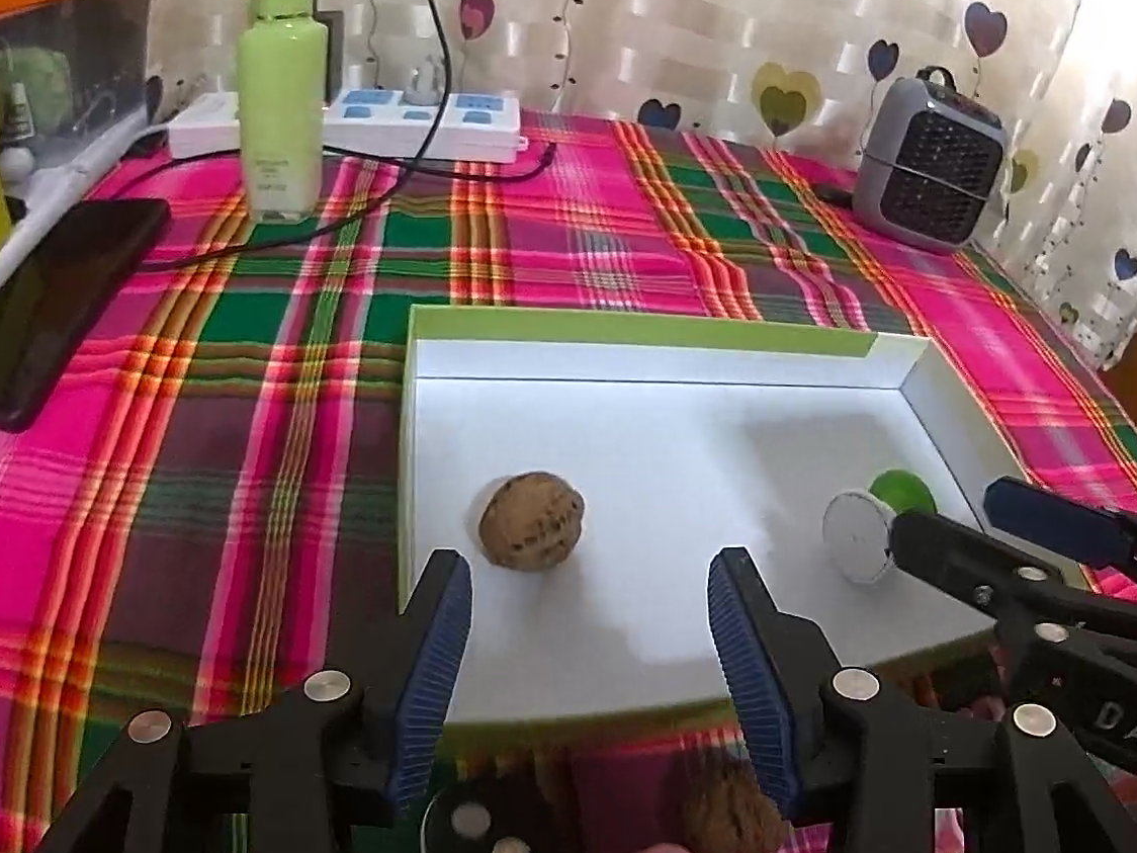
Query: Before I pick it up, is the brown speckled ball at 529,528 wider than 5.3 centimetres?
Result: no
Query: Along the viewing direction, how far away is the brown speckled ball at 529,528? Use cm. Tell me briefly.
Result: The brown speckled ball at 529,528 sits 17.1 centimetres from the camera.
